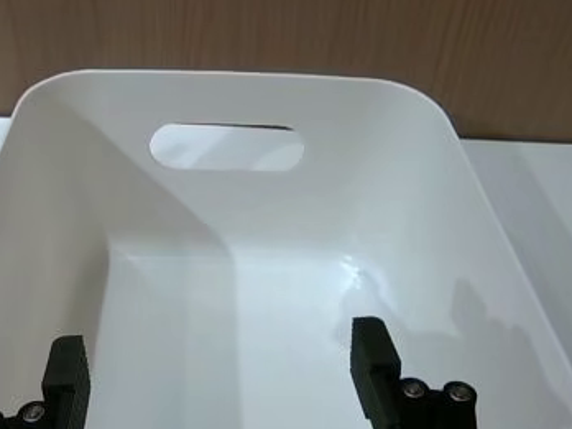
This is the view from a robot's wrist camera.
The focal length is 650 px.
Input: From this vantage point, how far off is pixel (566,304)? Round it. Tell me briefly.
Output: That's 39 cm.
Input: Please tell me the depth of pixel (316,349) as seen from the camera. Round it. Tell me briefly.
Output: Pixel (316,349) sits about 34 cm away.
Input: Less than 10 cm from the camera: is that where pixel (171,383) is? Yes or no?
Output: no
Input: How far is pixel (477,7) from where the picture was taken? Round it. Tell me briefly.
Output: Roughly 41 cm from the viewpoint.
